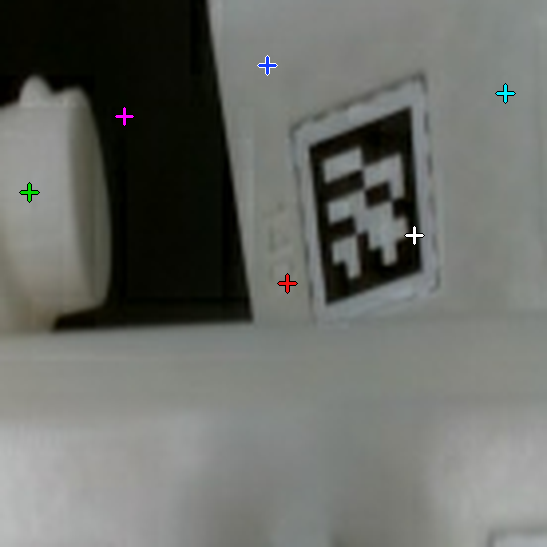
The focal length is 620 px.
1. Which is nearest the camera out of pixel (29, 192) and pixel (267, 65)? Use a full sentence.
Pixel (29, 192) and pixel (267, 65) differ in depth, and the closer of them is pixel (29, 192).
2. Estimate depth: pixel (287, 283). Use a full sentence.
The depth of pixel (287, 283) is 4.8 in.
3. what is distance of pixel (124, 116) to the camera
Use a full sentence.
The image puts pixel (124, 116) at a depth of 5.0 in.
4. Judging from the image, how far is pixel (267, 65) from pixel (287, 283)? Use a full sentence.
The 3D distance between pixel (267, 65) and pixel (287, 283) comes to 1.0 in.
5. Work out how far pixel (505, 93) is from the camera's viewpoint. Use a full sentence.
The scene depth at pixel (505, 93) is 4.6 in.
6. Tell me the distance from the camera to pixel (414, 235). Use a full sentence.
The range from the camera to pixel (414, 235) is 4.8 in.
